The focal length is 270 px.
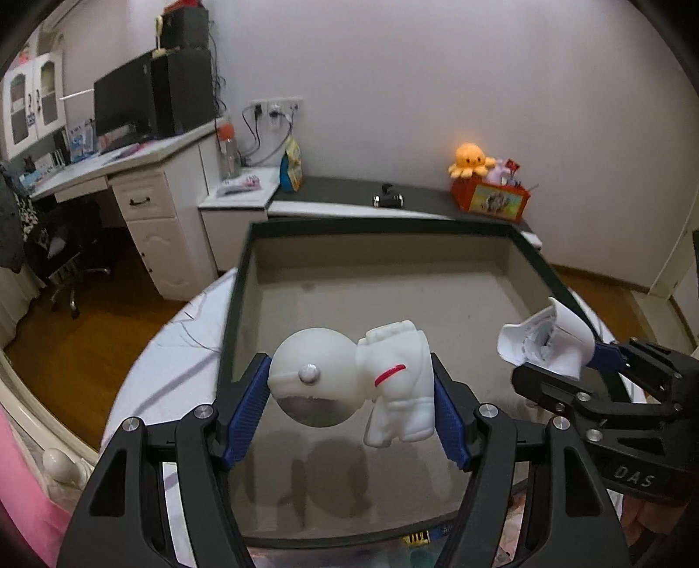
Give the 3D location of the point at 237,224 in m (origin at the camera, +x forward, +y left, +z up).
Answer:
(1.004, 0.425, 0.253)

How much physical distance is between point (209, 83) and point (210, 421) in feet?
4.272

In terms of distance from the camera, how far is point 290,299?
9.26 inches

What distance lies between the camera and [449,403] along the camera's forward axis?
3.19 inches

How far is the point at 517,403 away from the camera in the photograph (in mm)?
167

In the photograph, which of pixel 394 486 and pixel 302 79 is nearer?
pixel 394 486

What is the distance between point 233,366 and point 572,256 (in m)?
2.076

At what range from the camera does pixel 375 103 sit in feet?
3.161

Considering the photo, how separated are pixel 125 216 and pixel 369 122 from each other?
110.8 centimetres

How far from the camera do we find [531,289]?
0.759ft

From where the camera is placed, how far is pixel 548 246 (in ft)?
4.396

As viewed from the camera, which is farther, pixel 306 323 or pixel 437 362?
pixel 306 323

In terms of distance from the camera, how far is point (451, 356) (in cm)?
20.0

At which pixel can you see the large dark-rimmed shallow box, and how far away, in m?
(441, 297), 0.246 m

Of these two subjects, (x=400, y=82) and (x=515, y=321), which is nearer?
(x=515, y=321)

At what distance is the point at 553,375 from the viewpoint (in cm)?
9.9

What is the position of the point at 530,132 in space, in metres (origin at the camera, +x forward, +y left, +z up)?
(0.920, -0.928, 0.767)

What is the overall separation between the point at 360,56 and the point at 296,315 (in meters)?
1.157
